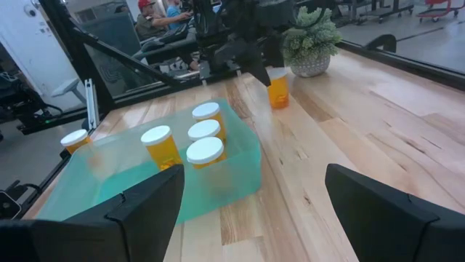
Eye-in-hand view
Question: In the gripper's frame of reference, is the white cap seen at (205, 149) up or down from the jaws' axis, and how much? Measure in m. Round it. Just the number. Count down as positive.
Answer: 0.06

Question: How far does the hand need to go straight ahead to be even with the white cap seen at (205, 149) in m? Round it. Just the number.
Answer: 0.15

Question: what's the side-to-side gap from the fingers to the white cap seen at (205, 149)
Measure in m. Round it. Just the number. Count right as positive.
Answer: -0.04

